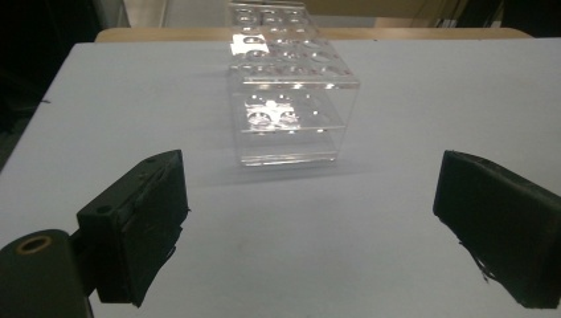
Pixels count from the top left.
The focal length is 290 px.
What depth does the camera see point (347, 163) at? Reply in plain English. About 23.7 cm.
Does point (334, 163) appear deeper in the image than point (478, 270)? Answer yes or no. Yes.
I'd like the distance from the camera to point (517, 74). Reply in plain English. 39.7 cm from the camera.
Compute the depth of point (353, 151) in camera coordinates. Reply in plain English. The depth is 24.9 cm.
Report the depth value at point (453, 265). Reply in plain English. Approximately 18.1 cm.
